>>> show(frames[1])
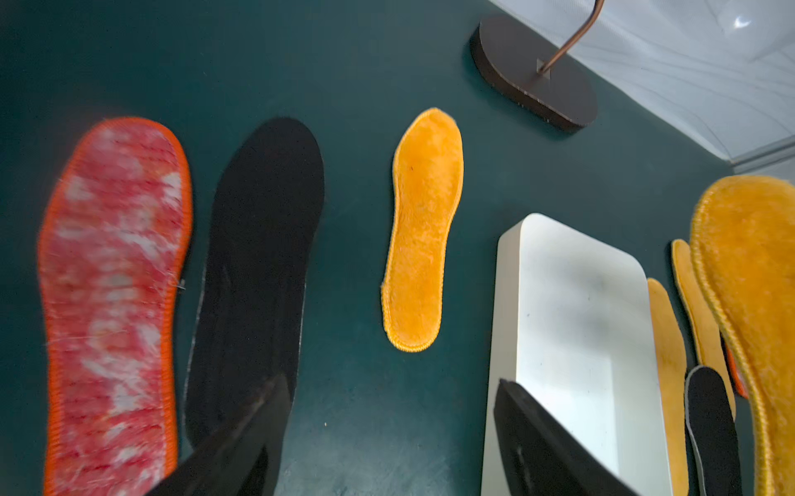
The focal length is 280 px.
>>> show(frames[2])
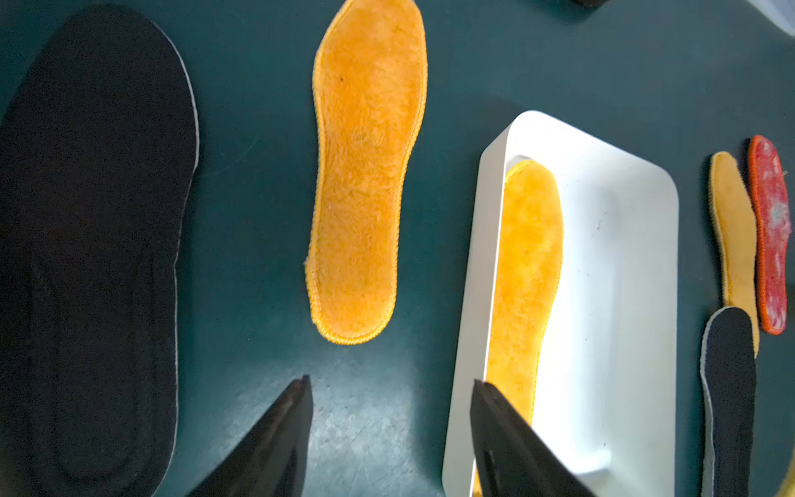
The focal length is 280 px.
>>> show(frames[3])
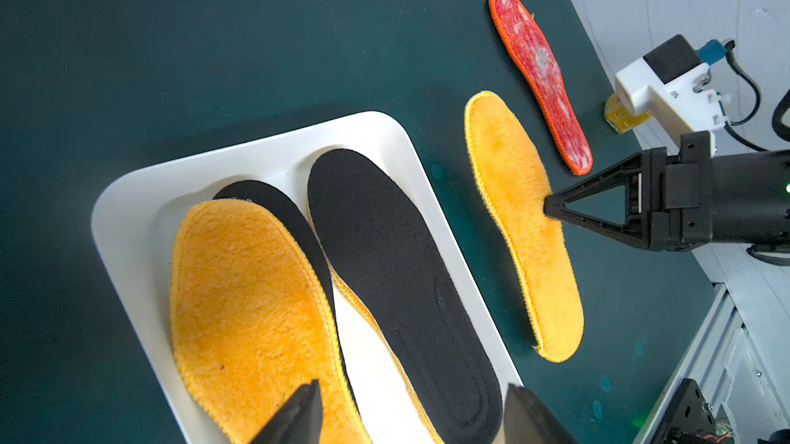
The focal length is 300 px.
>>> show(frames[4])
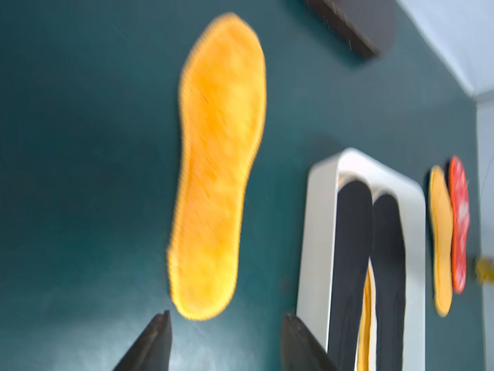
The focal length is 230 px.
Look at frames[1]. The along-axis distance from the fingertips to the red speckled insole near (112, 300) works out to 3.0 inches.
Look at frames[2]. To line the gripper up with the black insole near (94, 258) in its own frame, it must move 0.8 inches up.
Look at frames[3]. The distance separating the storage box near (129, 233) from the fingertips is 6.7 inches.
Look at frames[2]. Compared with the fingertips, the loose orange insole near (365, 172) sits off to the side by 0.7 inches to the left.
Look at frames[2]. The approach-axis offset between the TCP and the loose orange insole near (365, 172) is 4.7 inches.
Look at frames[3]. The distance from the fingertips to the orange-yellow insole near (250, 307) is 4.8 inches.
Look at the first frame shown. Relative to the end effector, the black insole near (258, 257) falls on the left.
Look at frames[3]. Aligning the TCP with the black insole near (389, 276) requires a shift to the left.
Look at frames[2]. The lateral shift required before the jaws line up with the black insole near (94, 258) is 5.8 inches to the left.
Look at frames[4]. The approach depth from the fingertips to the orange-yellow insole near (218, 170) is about 4.3 inches.
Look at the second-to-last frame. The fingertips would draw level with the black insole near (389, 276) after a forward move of 4.6 inches.
